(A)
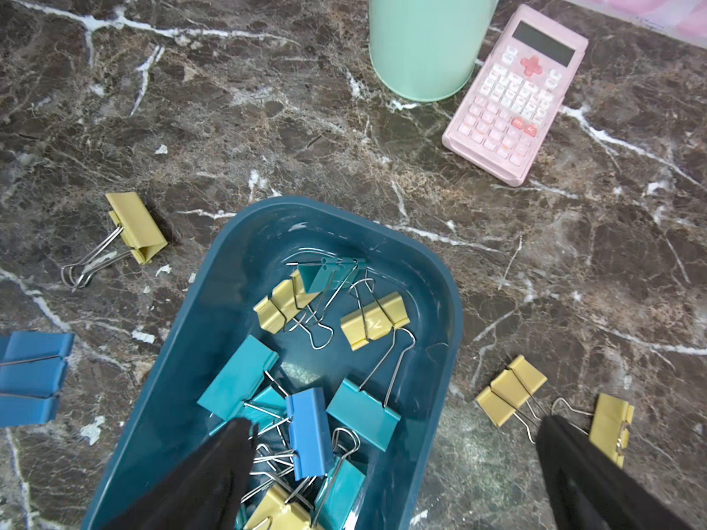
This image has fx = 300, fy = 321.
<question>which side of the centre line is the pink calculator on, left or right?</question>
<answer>Right</answer>
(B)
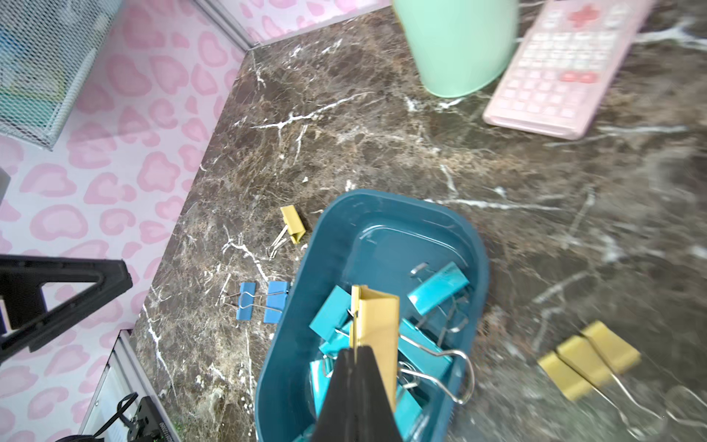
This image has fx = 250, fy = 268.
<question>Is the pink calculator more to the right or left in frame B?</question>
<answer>Right</answer>
